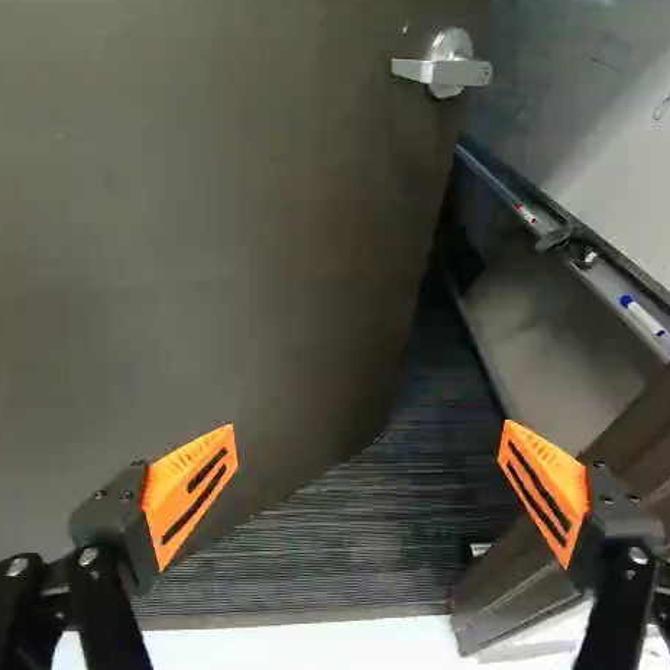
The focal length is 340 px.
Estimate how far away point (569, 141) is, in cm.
95.0
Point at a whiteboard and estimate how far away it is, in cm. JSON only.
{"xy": [654, 107], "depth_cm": 69.8}
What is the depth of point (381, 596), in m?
0.875
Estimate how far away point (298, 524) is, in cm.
98.5
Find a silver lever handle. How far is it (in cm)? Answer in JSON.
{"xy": [447, 71], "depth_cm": 44.9}
